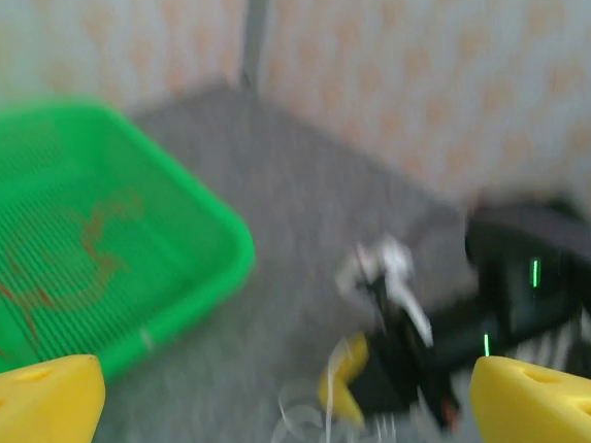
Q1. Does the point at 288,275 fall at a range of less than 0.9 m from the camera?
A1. Yes.

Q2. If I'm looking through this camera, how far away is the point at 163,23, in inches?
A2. 26.4 in.

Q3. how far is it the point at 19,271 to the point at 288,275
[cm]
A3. 30.8 cm.

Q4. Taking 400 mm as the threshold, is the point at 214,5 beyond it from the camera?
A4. Yes.

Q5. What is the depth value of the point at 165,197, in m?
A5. 0.483 m.

